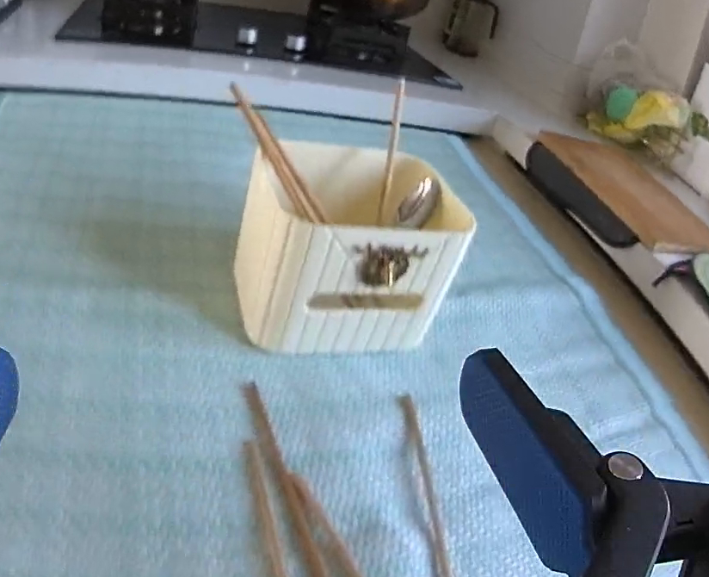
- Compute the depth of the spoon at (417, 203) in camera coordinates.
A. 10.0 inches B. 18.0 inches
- B. 18.0 inches
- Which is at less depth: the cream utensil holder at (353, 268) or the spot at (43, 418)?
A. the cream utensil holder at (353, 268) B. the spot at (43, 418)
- B. the spot at (43, 418)
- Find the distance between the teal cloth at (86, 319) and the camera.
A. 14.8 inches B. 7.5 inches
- A. 14.8 inches
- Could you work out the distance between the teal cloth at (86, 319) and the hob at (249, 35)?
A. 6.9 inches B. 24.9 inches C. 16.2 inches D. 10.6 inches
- B. 24.9 inches
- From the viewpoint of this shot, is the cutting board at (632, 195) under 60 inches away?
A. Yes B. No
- A. Yes
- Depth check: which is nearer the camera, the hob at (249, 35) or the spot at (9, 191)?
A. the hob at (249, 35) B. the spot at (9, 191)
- B. the spot at (9, 191)
